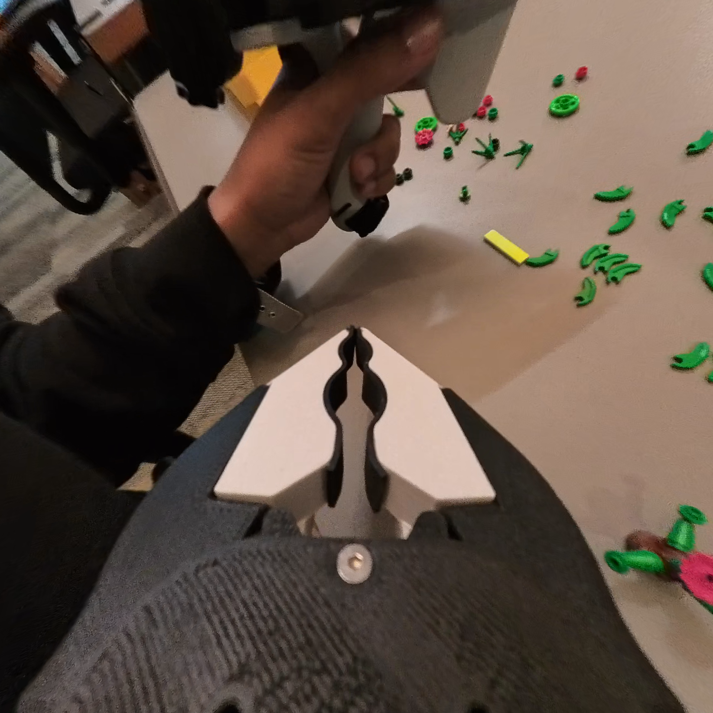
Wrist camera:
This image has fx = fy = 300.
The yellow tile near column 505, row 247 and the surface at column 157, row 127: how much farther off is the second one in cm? ~20.6 centimetres
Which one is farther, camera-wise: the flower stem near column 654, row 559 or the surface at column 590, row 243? the surface at column 590, row 243
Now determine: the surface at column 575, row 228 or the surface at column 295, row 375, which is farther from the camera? the surface at column 575, row 228
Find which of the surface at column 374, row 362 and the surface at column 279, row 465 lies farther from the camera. the surface at column 374, row 362
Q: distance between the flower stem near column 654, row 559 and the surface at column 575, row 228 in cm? ~17.8 centimetres
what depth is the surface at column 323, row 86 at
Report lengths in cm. ~12.8 centimetres
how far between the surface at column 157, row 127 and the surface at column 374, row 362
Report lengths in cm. ~51.0 centimetres
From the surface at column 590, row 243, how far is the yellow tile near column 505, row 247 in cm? ~4.8 centimetres
